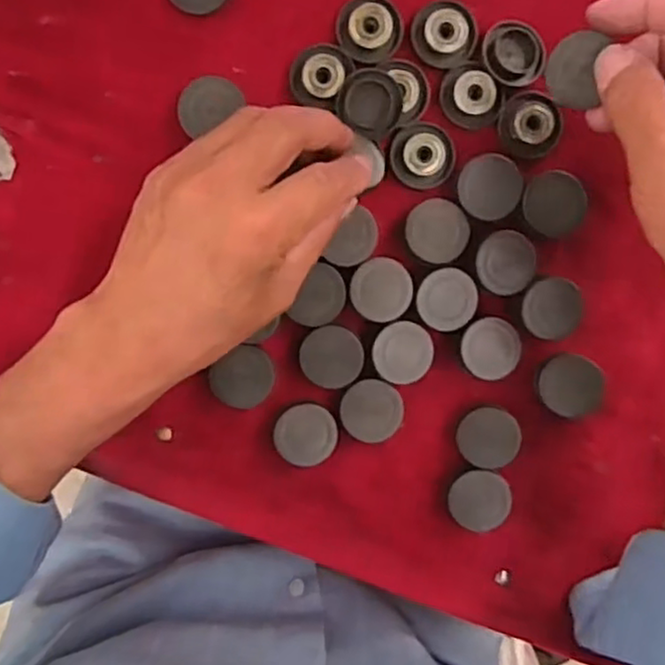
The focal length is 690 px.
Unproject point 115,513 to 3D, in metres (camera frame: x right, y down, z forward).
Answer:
(-0.158, 0.131, 0.504)

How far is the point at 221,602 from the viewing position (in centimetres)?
43.4

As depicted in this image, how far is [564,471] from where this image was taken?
38.8 cm

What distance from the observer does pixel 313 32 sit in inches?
13.99

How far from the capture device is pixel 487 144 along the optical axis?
362mm

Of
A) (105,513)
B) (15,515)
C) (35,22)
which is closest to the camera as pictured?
(15,515)

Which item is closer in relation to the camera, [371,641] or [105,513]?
[371,641]

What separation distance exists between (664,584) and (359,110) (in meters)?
0.263

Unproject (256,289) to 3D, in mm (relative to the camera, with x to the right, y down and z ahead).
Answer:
(-32, -18, 288)

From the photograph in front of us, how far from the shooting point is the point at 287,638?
404mm

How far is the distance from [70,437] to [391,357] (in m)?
0.159

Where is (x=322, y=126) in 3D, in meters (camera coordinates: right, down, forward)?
(-0.004, -0.091, 0.305)

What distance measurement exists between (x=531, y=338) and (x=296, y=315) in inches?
4.93

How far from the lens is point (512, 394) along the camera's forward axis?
381 millimetres

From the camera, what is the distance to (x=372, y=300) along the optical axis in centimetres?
84.4

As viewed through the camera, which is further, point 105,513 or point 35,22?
point 105,513

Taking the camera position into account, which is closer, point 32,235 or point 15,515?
point 15,515

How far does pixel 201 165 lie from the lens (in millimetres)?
275

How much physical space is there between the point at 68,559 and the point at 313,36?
0.384 m

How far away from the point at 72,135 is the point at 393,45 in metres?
0.171

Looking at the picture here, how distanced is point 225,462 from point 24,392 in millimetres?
116

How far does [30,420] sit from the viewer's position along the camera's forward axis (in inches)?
11.90

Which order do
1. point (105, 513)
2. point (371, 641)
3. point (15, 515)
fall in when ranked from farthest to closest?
point (105, 513) > point (371, 641) > point (15, 515)
